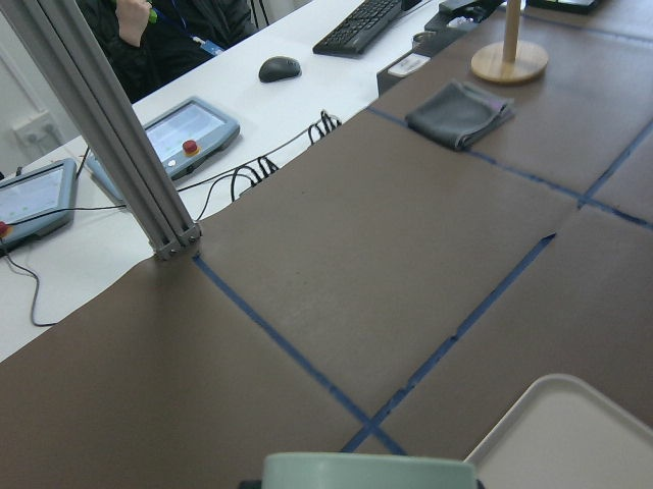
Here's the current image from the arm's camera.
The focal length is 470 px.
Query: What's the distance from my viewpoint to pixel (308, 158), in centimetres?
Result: 82 centimetres.
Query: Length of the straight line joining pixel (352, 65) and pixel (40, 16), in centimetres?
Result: 95 centimetres.
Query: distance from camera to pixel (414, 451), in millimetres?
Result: 424 millimetres.
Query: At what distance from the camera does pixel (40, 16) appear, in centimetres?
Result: 43 centimetres.
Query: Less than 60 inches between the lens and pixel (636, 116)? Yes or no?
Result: Yes.
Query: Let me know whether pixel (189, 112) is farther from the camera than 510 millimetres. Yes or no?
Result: Yes.
